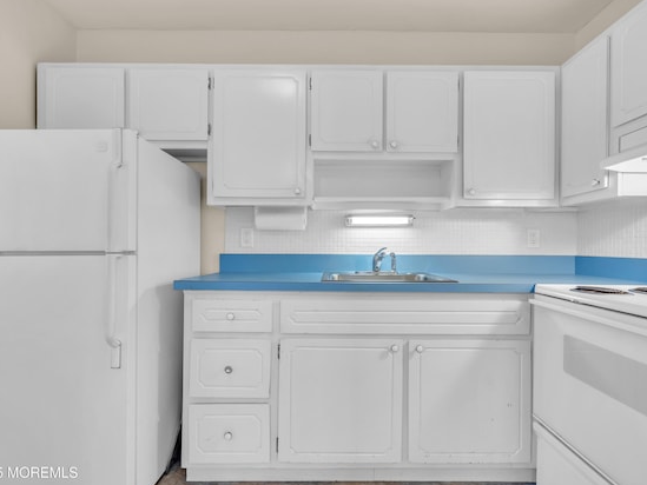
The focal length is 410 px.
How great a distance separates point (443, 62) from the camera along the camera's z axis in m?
2.51

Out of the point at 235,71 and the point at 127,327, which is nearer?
the point at 127,327

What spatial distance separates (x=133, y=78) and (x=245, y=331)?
1495mm

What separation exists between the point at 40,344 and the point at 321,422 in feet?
3.91

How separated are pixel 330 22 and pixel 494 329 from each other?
195 centimetres

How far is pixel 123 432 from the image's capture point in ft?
5.38

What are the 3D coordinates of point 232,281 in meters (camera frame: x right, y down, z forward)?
(-0.41, 0.18, 1.86)

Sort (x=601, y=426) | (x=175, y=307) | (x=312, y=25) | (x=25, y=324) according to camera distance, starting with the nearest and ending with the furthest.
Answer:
(x=601, y=426) → (x=25, y=324) → (x=175, y=307) → (x=312, y=25)

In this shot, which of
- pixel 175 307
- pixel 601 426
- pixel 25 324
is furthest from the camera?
pixel 175 307

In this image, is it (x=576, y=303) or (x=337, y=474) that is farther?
(x=337, y=474)

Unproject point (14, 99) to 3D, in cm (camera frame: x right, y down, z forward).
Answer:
(-157, -73, 214)

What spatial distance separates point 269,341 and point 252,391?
234mm

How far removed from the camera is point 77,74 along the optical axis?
2255mm

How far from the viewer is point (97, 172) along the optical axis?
1634mm

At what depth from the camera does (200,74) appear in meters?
2.22

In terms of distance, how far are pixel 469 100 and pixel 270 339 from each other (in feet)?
5.27

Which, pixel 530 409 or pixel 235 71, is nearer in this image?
pixel 530 409

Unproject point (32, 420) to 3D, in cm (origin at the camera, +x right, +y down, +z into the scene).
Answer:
(-114, 70, 164)

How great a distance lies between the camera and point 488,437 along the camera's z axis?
6.03ft

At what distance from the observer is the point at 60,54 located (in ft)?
8.04

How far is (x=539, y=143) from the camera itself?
7.03ft

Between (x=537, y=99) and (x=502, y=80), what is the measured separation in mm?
213

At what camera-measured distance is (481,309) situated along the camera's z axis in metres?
1.84
